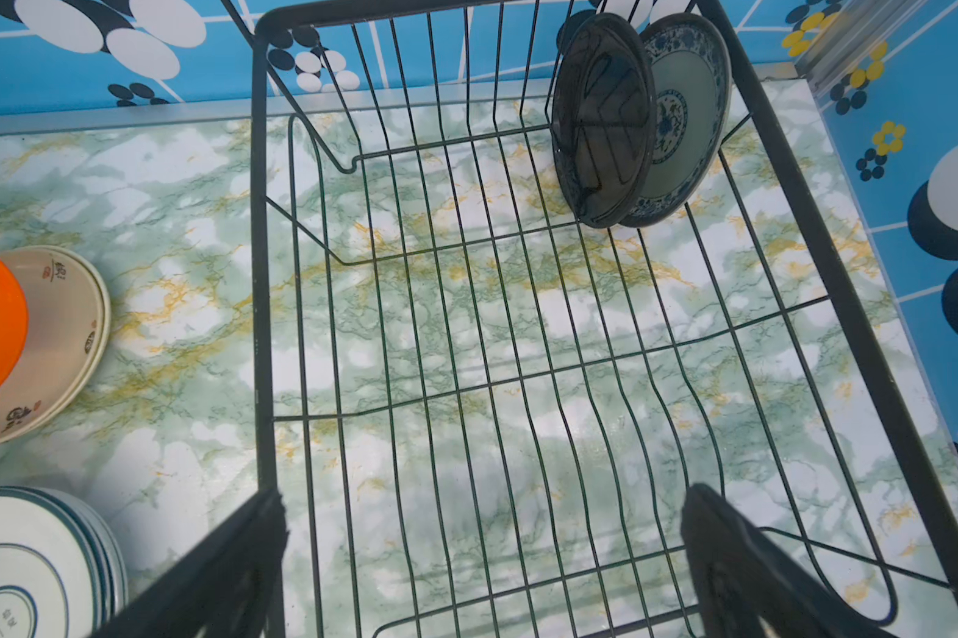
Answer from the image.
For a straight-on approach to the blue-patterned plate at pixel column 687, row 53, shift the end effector 15.4 centimeters to the right and 9.1 centimeters up.
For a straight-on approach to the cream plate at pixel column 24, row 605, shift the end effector 29.4 centimeters to the left and 21.0 centimeters down.
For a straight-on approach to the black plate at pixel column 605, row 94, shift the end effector 10.1 centimeters to the right and 6.4 centimeters up.
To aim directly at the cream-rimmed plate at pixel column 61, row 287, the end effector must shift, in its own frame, down.
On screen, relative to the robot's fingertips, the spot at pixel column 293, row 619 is lower.
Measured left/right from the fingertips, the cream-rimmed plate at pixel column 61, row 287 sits 35.7 centimeters to the left.
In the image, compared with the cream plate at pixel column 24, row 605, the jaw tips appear higher.
